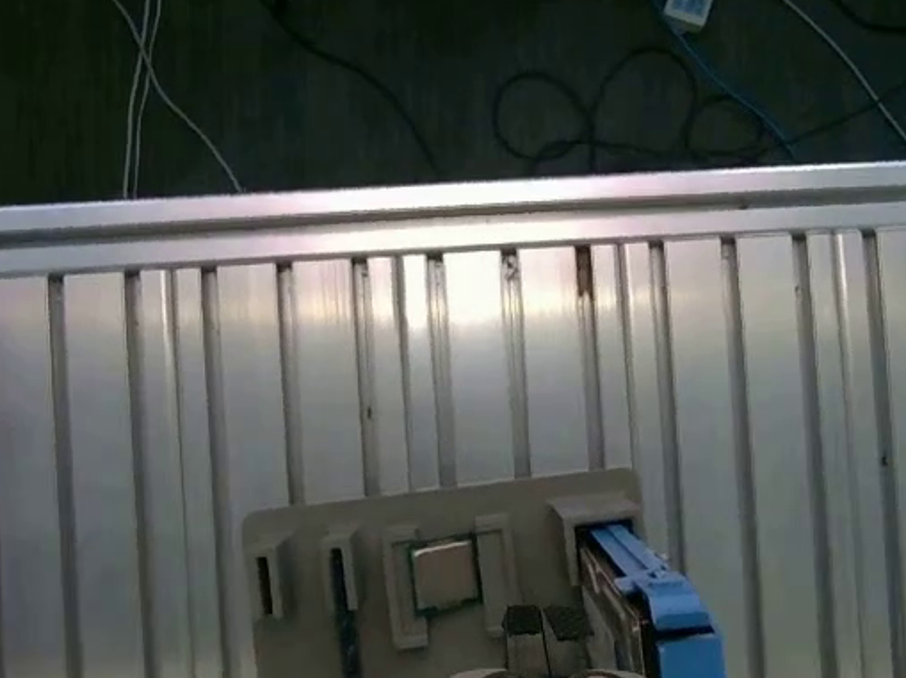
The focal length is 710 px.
- Suppose a fan blew on the disk from the side that faces away from the centre of the picture. Which way would it get pushed, right or left?
= left
- If the image were rotated by 180 degrees, would the processor chip near (444,577) lie to the left or right of the disk?
= right
- With only the camera's flash lighting them and equally reflective surfaces, which should I tell someone will look dimmer, the processor chip near (444,577) or the disk?
= the processor chip
